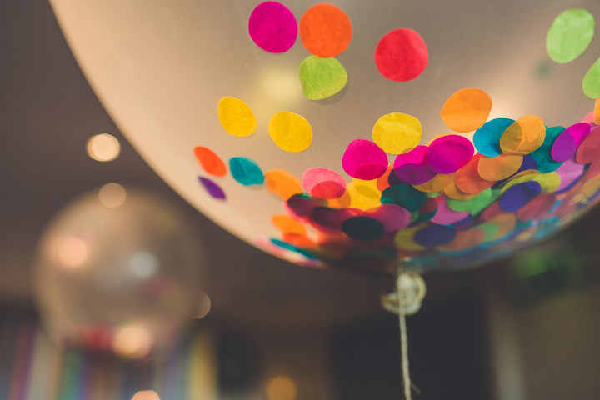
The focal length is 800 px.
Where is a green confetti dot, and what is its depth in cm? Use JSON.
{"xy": [570, 35], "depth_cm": 35.8}
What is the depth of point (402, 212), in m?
0.41
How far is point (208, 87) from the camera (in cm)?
40.4
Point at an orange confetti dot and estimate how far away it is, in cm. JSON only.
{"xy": [467, 110], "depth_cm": 37.3}
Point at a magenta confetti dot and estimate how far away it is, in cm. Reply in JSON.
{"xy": [364, 160], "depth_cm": 39.3}
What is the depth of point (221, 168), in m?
0.44
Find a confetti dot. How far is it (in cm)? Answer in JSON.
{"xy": [402, 54], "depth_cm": 36.2}
